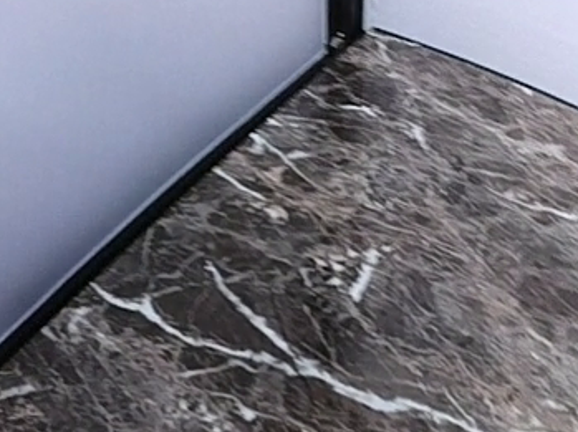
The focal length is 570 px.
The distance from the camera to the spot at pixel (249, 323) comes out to 12.2 inches.
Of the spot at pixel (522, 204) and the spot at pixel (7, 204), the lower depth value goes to the spot at pixel (7, 204).
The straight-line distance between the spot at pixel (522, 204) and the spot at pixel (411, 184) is 3.1 inches.
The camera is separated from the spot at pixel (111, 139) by 14.3 inches.
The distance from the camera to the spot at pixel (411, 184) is 14.9 inches.
